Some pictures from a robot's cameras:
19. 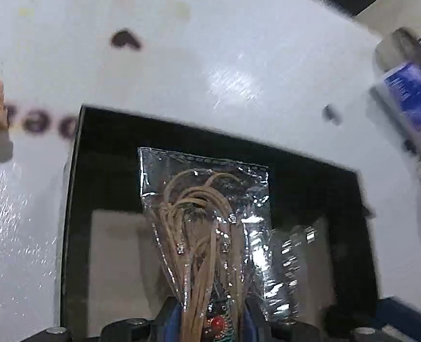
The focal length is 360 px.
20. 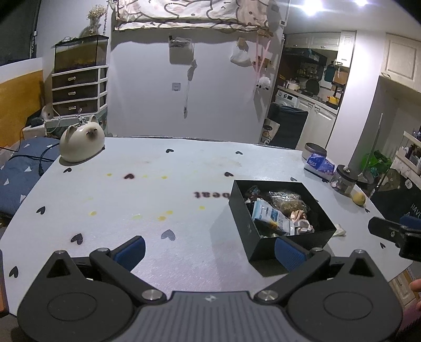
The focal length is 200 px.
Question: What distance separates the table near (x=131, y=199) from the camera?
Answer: 440 mm

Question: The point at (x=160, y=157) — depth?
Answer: 615 mm

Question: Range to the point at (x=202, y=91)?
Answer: 1185 mm

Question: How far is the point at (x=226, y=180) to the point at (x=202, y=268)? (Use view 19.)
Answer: 52 mm

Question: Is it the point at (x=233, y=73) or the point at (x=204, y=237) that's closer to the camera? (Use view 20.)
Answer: The point at (x=204, y=237)

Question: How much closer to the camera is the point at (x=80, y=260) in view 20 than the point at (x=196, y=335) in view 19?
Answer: 57 mm

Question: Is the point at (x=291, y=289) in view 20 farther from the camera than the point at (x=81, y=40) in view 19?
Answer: No

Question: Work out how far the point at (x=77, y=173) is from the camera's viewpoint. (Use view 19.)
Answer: 220 mm

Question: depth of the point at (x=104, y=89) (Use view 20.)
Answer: 1008 mm

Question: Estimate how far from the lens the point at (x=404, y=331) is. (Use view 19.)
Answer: 181 mm

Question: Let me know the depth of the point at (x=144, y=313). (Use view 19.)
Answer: 204 mm

